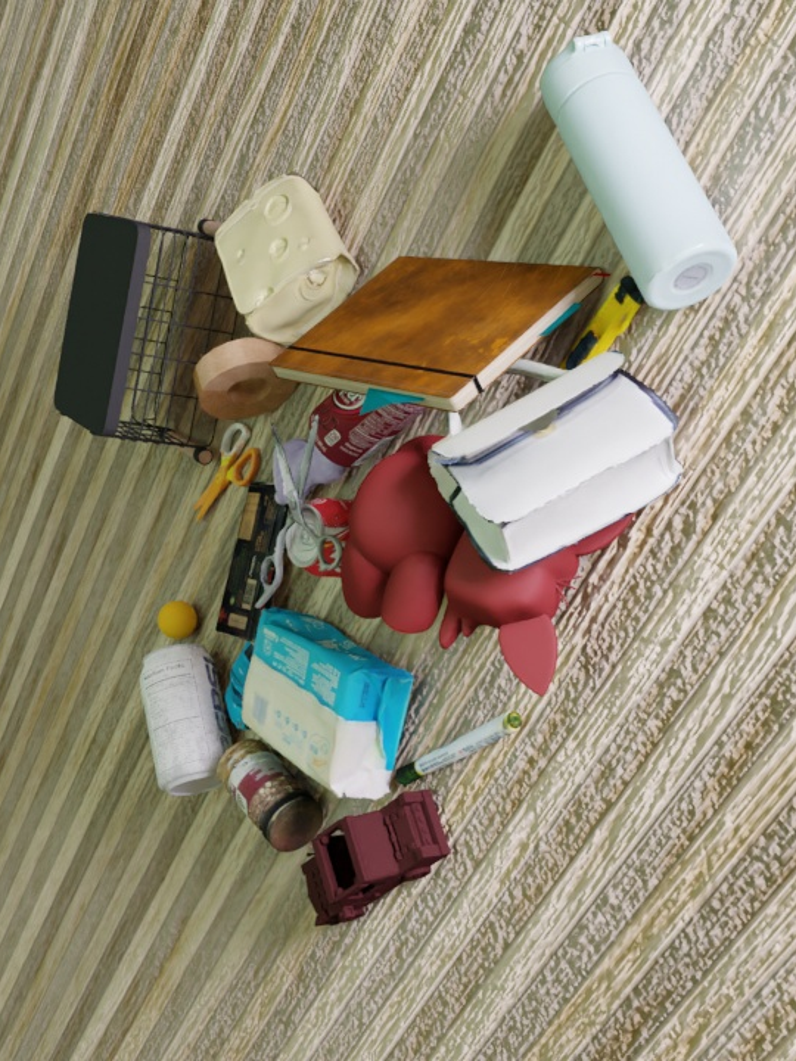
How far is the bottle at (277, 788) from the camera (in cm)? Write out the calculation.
Edges: (233, 744), (310, 843)
Physical size across the view ≈ 11.5 cm
Apparent size = √((310 - 233)² + (843 - 744)²) = 125 px
Focal length ≈ 1350 px
Depth = focal length · physical size / apparent size = 1350 · 11.5 / 125 = 124.2 cm
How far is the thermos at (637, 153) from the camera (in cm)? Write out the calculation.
Edges: (569, 43), (705, 299)
Physical size across the view ≈ 19.7 cm
Apparent size = √((705 - 569)² + (299 - 43)²) = 290 px
Depth = focal length · physical size / apparent size = 1350 · 19.7 / 290 = 91.7 cm
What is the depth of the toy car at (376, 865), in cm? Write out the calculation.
Edges: (306, 887), (444, 827)
Physical size across the view ≈ 12.5 cm
Apparent size = √((444 - 306)² + (887 - 827)²) = 150 px
Depth = focal length · physical size / apparent size = 1350 · 12.5 / 150 = 112.5 cm
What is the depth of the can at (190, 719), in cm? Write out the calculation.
Edges: (171, 644), (199, 794)
Physical size across the view ≈ 15.1 cm
Apparent size = √((199 - 171)² + (794 - 644)²) = 153 px
Depth = focal length · physical size / apparent size = 1350 · 15.1 / 153 = 133.2 cm
